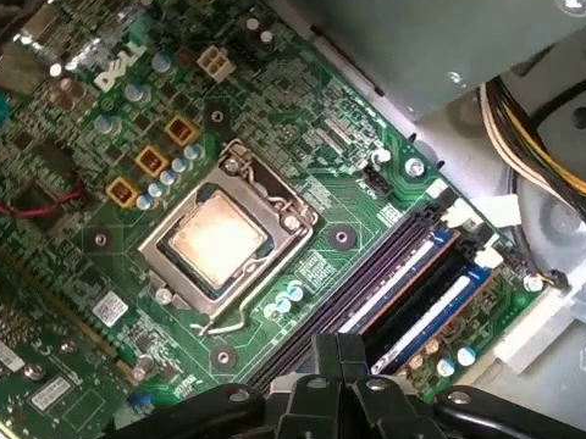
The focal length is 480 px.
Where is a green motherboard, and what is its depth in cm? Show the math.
Location: (230, 168)
Endpoints: (11, 95), (273, 349)
Size in the image = sqrt((273 - 11)^2 + (349 - 95)^2) = 365 px
True size: about 16.1 cm
Depth = focal length * true size / size in the image = 480 * 16.1 / 365 = 21.2 cm
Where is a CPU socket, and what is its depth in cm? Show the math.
Location: (238, 228)
Endpoints: (176, 294), (280, 178)
Size in the image = sqrt((280 - 176)^2 + (294 - 178)^2) = 156 px
True size: about 6.8 cm
Depth = focal length * true size / size in the image = 480 * 6.8 / 156 = 20.9 cm
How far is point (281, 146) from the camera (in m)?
0.21
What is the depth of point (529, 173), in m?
0.21
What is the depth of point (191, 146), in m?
0.20
